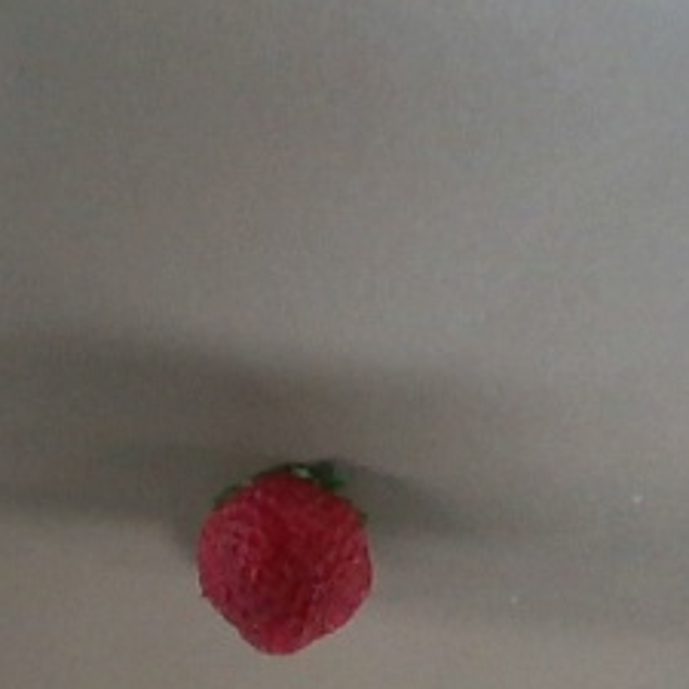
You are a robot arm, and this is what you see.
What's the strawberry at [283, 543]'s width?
0.031 metres

